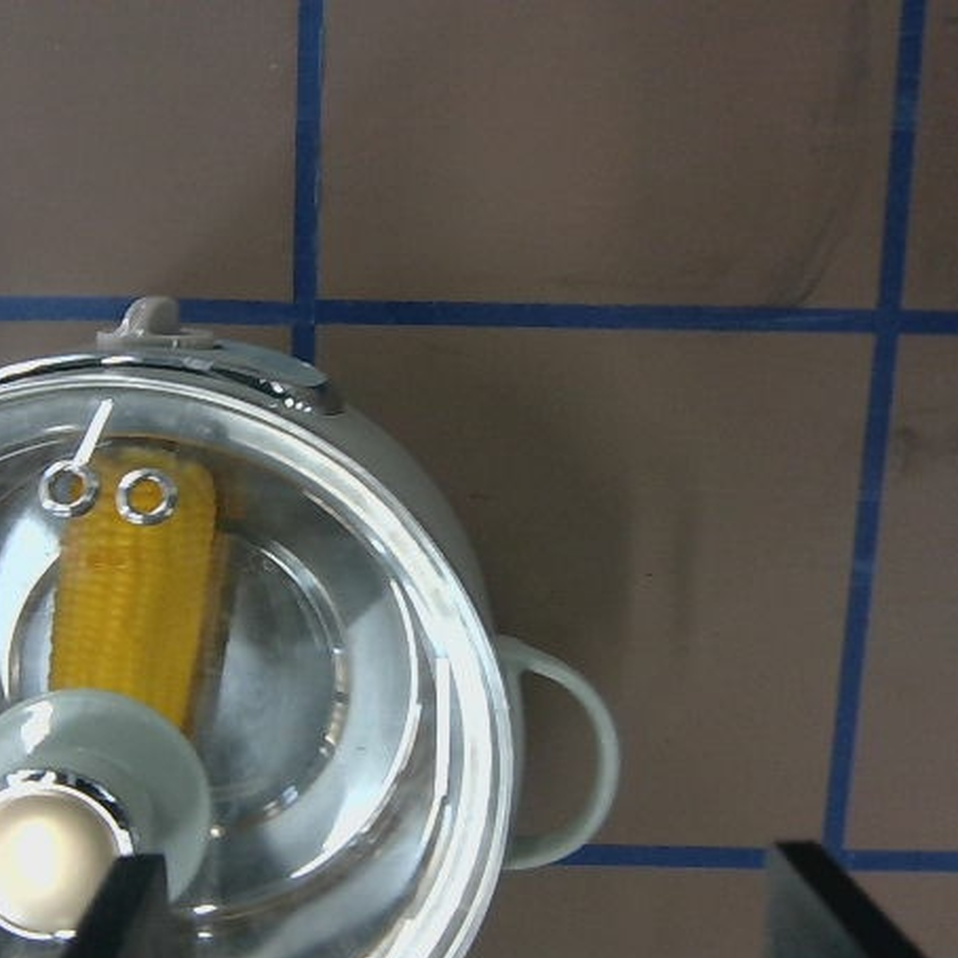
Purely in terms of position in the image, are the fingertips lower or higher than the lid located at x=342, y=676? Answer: lower
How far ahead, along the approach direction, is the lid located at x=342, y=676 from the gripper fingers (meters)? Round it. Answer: 0.22
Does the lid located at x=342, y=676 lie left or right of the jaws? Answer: left
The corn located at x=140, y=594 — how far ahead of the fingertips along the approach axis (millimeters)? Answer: 167
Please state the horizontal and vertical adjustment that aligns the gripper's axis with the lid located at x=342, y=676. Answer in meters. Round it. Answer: left 0.03; down 0.03
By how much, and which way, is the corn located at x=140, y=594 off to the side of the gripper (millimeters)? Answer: left 94
